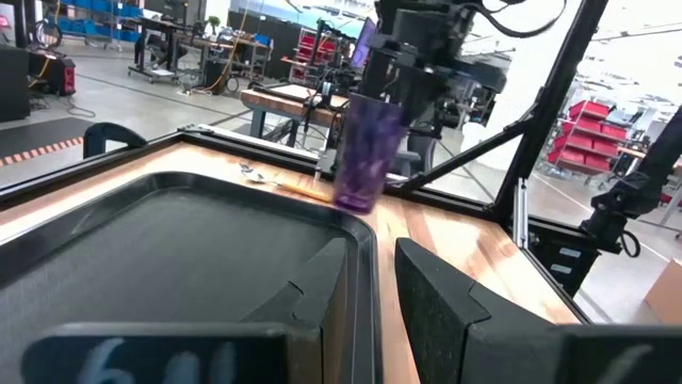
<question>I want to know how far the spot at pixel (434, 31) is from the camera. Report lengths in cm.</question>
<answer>approximately 36.9 centimetres</answer>
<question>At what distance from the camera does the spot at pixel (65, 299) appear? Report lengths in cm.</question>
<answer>approximately 29.3 centimetres</answer>
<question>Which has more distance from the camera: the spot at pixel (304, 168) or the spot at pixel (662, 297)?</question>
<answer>the spot at pixel (662, 297)</answer>
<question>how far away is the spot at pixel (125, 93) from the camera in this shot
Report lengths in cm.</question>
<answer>approximately 424.8 centimetres</answer>
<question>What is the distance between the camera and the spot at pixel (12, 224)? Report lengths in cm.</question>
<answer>approximately 36.9 centimetres</answer>
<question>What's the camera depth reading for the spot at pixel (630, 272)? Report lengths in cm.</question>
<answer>approximately 273.9 centimetres</answer>
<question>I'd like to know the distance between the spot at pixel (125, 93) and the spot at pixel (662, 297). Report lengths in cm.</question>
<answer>approximately 555.2 centimetres</answer>
